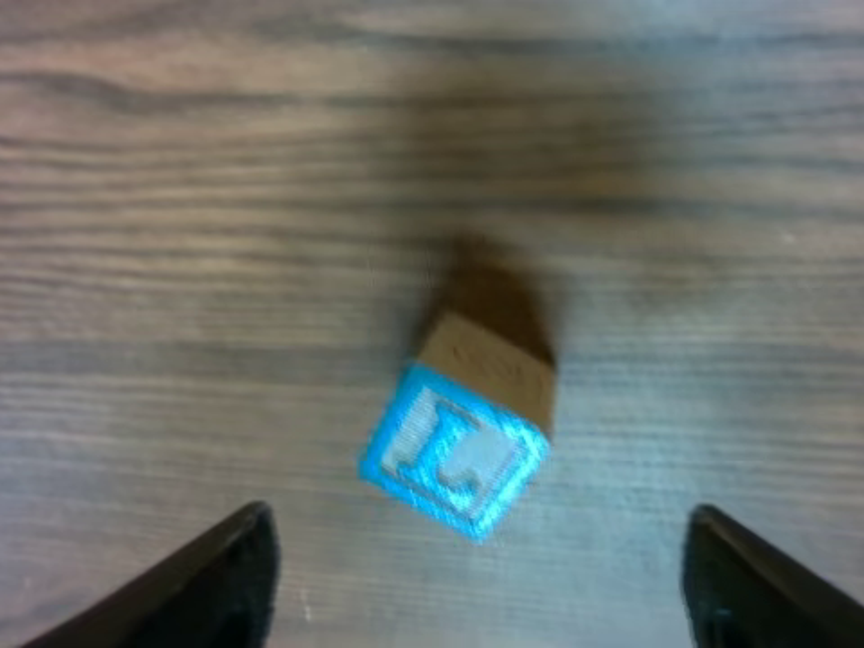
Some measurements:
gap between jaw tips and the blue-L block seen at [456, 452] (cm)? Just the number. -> 1.9
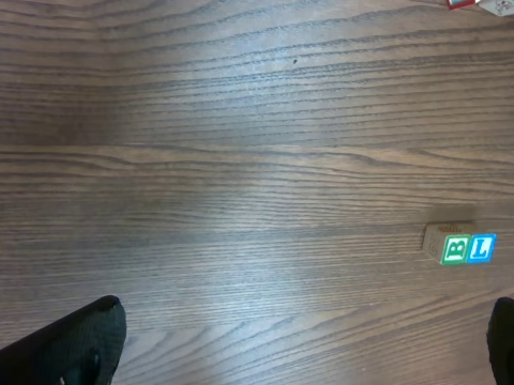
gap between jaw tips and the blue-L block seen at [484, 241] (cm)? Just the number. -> 29.6
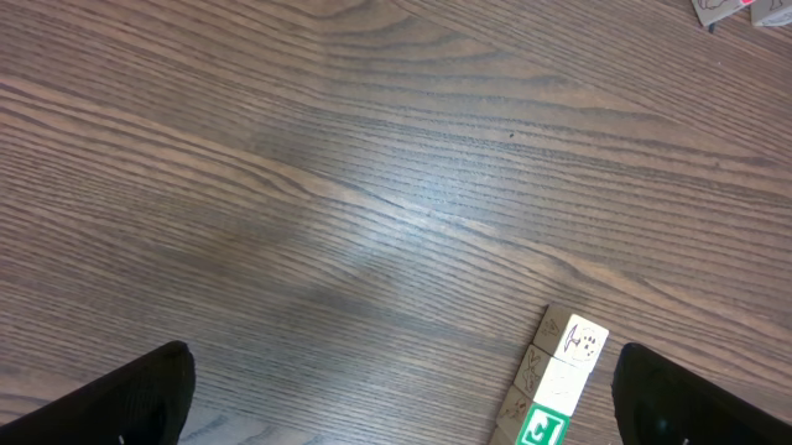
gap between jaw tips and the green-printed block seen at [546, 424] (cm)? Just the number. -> 20.6
